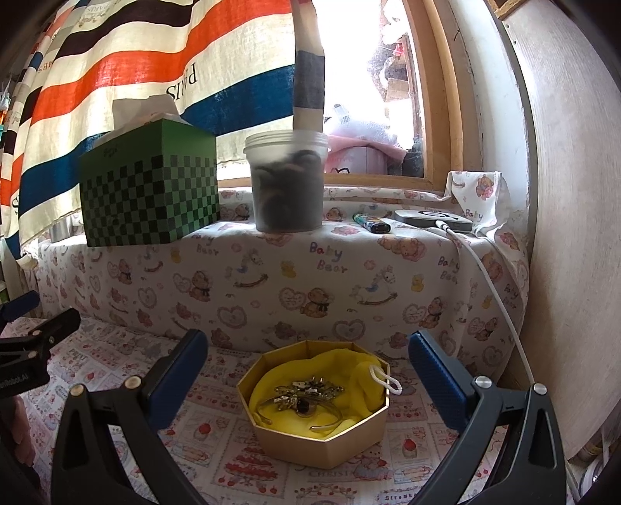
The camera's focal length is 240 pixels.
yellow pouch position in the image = (x=349, y=373)
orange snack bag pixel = Not in the image.
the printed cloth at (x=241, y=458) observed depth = 131 millimetres.
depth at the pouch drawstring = 159 millimetres.
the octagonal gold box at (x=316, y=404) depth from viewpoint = 176 millimetres.
